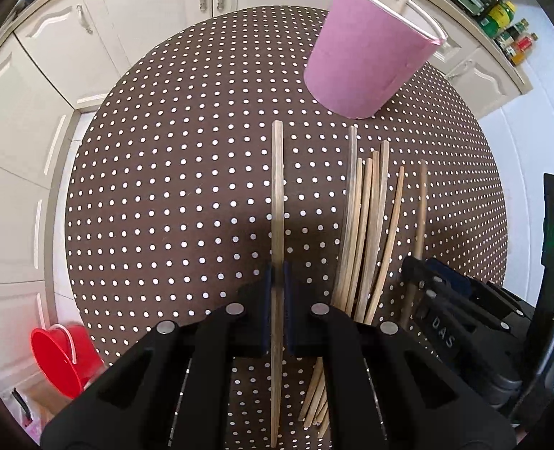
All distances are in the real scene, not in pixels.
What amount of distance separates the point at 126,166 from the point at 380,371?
0.591 feet

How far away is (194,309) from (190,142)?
0.110 meters

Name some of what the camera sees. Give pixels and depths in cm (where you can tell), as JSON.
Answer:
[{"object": "red bucket", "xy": [60, 355]}, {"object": "single wooden chopstick", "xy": [278, 190], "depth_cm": 13.6}, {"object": "brown dotted round table", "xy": [168, 168], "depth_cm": 13.1}, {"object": "pink cup", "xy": [369, 57], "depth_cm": 9.6}]

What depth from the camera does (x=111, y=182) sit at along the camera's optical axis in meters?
0.123

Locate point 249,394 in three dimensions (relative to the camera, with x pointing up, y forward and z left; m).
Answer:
(-0.122, 0.124, 0.019)

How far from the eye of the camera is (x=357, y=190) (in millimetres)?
151

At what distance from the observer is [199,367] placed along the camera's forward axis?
52 millimetres

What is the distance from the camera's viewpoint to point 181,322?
0.404 feet

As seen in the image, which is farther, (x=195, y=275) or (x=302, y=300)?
(x=195, y=275)

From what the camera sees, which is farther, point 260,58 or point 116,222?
point 260,58

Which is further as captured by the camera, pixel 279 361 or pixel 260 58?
pixel 260 58

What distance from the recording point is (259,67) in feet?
0.499

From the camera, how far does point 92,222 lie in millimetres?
117

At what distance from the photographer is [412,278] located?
142 mm

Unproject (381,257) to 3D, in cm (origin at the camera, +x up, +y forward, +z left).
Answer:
(-2.5, 15.2, -7.7)

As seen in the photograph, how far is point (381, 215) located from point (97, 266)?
20.9cm

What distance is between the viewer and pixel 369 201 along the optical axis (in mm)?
155

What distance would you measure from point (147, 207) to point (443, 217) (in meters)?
0.250
